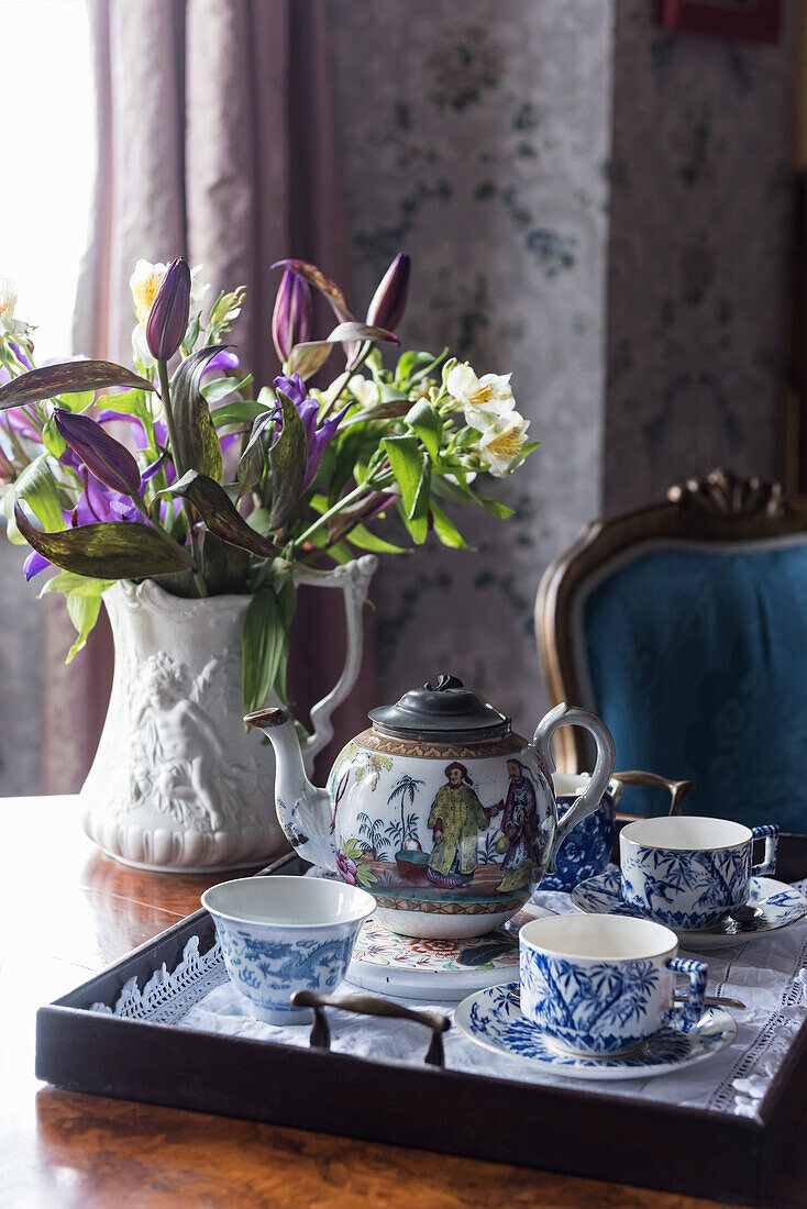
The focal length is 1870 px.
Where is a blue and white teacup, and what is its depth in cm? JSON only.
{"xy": [604, 980], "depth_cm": 96.4}
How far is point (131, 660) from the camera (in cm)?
136.5
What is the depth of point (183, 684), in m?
1.347
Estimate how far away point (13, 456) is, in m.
1.364
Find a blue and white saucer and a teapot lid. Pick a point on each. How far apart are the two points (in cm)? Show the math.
Blue and white saucer: at (539, 1051), depth ~ 98.8 cm
Teapot lid: at (442, 714), depth ~ 115.0 cm
Difference across the image ~ 17.5 cm
Depth difference = 115.0 - 98.8 = 16.2 cm
Straight-line distance = sqrt(difference across the image**2 + depth difference**2) = sqrt(17.5**2 + 16.2**2) = 23.8 cm
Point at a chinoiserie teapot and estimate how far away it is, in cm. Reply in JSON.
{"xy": [437, 807], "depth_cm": 111.3}
